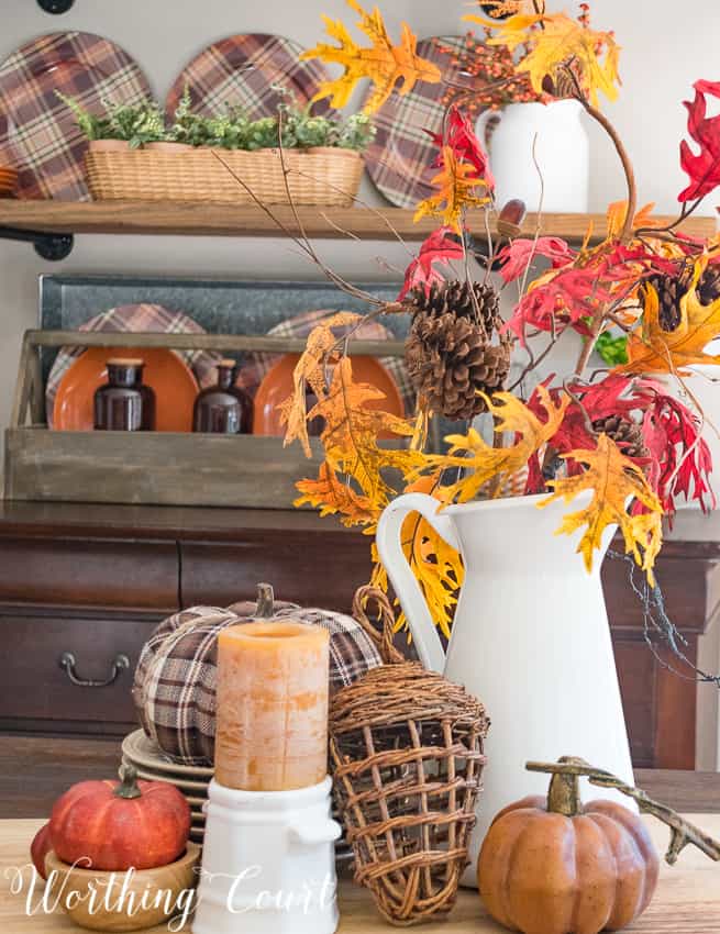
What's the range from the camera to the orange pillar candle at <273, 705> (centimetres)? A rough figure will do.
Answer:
130cm
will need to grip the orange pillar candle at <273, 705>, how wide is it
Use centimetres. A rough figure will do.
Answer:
7cm
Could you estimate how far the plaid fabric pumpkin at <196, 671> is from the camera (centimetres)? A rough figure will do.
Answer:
147cm
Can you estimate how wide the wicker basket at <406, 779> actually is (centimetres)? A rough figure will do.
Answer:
10cm
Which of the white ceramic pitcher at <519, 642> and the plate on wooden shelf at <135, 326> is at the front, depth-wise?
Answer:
the white ceramic pitcher
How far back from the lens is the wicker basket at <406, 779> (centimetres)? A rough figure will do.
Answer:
133cm
